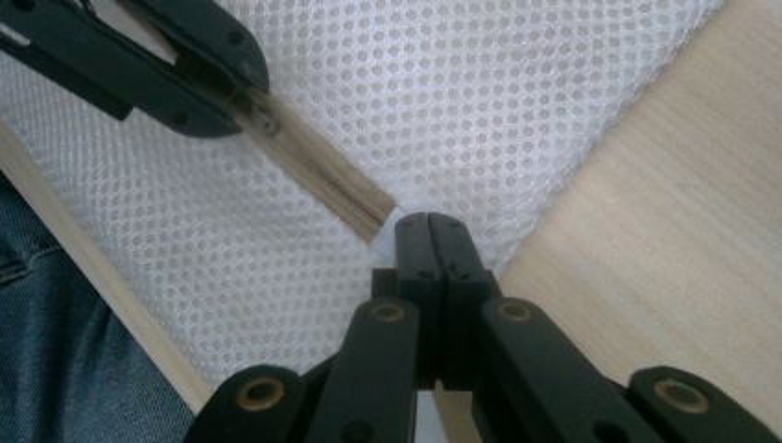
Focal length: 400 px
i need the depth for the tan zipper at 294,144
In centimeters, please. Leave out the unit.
11.0
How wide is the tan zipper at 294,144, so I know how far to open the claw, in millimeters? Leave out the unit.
13
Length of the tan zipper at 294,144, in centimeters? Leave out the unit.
4.9
